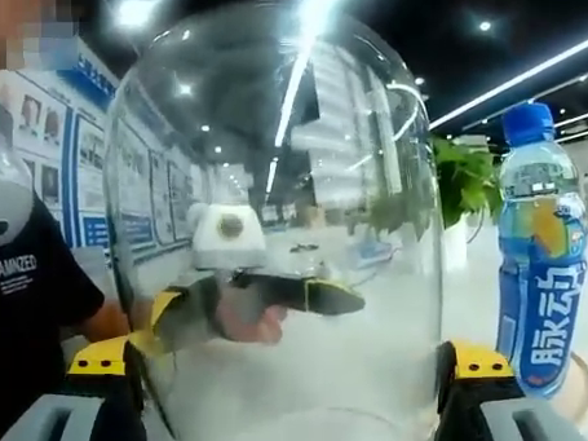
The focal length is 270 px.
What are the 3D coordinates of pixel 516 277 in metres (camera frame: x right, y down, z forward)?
(0.136, 0.036, 0.124)

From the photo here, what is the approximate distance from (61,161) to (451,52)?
4.003 metres

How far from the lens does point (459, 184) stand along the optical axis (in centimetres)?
45.8

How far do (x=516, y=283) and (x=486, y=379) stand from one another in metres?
0.099

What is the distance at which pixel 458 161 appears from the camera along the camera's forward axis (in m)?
0.453

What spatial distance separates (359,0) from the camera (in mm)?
1873

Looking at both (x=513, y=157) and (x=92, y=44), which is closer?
(x=513, y=157)

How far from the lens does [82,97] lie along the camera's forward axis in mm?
1486

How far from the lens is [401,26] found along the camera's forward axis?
2.172 m

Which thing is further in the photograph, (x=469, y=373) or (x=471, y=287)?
(x=471, y=287)

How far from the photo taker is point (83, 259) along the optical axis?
1.227 m

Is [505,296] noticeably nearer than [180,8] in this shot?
Yes

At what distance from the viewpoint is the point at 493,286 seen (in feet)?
1.286

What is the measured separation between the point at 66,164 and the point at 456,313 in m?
2.110

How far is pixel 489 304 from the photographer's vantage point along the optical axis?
328 mm

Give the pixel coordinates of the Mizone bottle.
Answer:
[539,268]

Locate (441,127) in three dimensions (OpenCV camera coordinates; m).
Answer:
(2.807, -1.745, 4.444)

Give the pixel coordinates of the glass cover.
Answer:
[274, 216]

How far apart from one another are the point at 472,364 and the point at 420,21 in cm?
313.9
